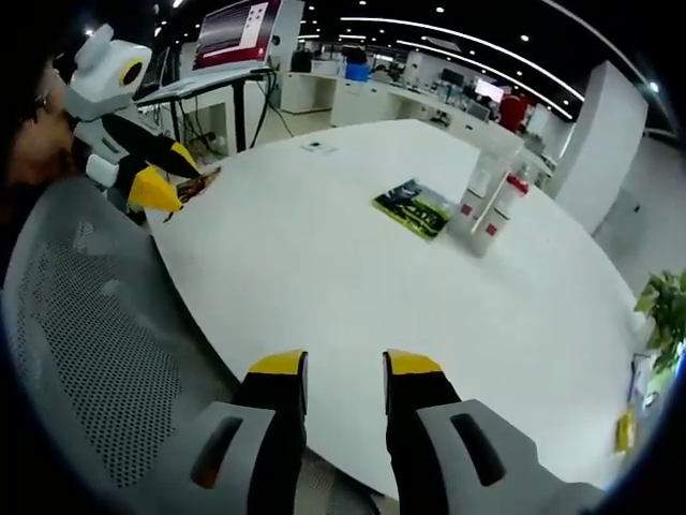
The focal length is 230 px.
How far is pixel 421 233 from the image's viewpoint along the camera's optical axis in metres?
0.315

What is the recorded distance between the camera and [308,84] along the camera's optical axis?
2.807 m

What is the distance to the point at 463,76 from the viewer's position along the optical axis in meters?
3.414

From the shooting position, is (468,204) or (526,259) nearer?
(468,204)

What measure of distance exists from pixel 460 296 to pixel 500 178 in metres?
0.180

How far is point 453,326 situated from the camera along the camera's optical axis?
0.727ft

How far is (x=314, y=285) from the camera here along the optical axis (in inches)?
9.19

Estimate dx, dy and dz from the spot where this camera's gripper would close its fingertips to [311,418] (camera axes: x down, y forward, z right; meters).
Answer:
(0.077, 0.017, -0.038)

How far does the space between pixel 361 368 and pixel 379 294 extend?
84mm

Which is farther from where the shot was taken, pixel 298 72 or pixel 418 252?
pixel 298 72

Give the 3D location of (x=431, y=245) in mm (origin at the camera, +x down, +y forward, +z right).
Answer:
(-12, 307, 123)

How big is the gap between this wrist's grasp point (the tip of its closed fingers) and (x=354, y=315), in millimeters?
90

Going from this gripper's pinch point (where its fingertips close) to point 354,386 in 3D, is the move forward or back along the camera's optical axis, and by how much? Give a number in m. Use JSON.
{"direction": "forward", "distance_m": 0.041}

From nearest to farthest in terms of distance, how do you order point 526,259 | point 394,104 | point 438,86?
point 526,259 < point 394,104 < point 438,86

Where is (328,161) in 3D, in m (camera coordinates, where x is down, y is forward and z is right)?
(-0.187, 0.437, -0.033)

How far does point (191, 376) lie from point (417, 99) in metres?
2.925

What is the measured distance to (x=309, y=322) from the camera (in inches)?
8.06

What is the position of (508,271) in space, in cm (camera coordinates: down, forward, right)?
(3.0, 29.9, 26.7)

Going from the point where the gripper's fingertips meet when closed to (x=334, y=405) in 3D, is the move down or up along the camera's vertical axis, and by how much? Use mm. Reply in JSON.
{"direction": "down", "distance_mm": 69}

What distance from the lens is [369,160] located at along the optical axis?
1.549 ft

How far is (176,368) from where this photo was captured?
14.3cm

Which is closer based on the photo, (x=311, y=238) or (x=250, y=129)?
(x=311, y=238)

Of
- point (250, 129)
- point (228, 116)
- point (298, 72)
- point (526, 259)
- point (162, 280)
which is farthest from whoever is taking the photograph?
point (298, 72)

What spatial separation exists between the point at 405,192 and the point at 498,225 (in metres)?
0.182

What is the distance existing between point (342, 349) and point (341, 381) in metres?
0.031

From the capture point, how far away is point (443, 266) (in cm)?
28.3

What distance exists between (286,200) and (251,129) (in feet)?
6.181
